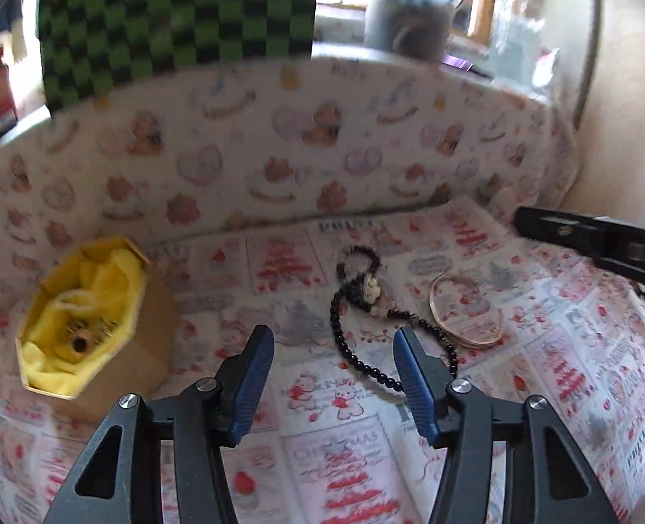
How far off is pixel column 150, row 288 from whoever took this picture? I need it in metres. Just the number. 0.134
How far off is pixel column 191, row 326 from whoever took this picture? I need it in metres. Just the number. 0.163
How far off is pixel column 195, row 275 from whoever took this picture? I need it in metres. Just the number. 0.198
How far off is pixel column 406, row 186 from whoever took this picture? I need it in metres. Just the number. 0.264
